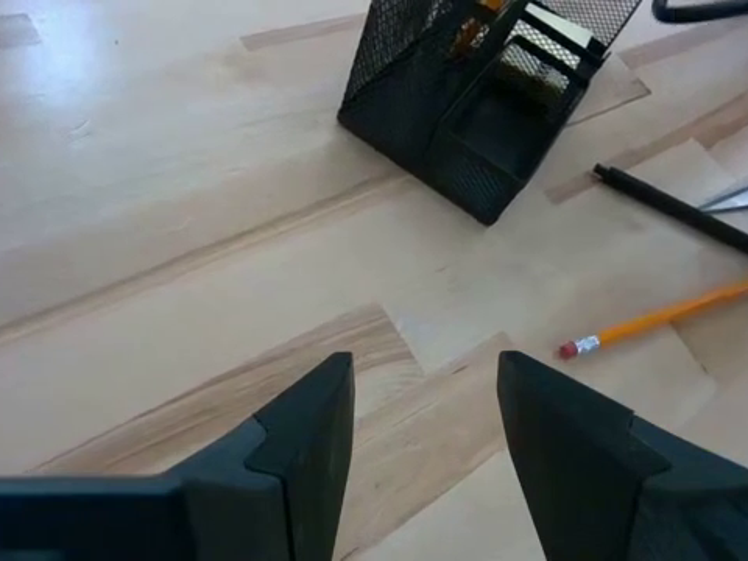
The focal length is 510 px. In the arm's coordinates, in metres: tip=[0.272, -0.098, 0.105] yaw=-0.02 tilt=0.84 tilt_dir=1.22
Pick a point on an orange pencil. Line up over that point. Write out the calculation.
Orange pencil: at (583, 345)
Going straight down, the gripper lands at: (315, 440)
Error right in the picture ≈ 0.132 m
Error up in the picture ≈ 0.051 m
Picture right, in the arm's axes = (cos(yaw), sin(yaw)) = (cos(-0.02), sin(-0.02)) = (1.000, -0.020)
Picture up, in the arm's axes = (-sin(yaw), cos(yaw)) = (0.020, 1.000)
Move = error right × picture right + error up × picture up = 0.132 × (1.000, -0.020) + 0.051 × (0.020, 1.000) = (0.133, 0.048) m
Target = tip + move = (0.272, -0.098) + (0.133, 0.048) = (0.405, -0.050) m
Distance to move = √(0.133² + 0.048²) = 0.141 m
Already lined up (within 0.02 m)? 0.141 ≥ 0.02, so no
